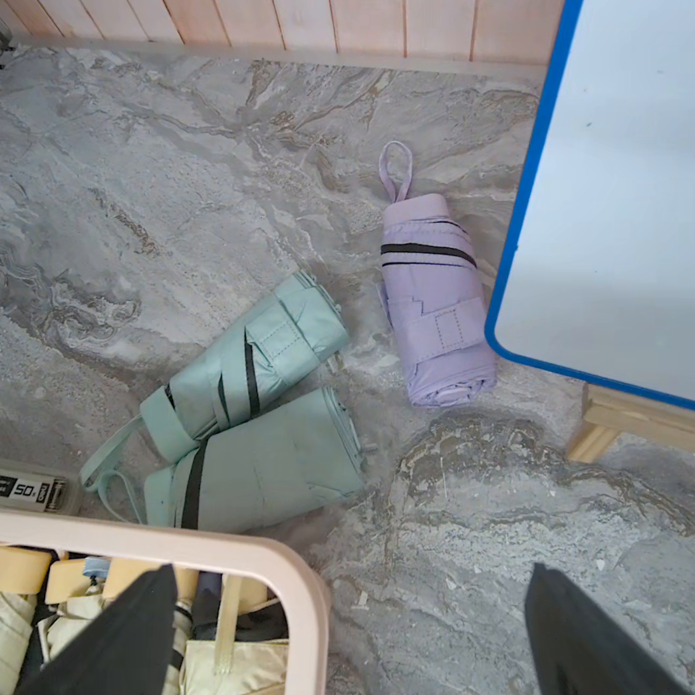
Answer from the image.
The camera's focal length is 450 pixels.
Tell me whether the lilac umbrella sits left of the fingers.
No
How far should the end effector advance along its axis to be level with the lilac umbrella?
9.4 in
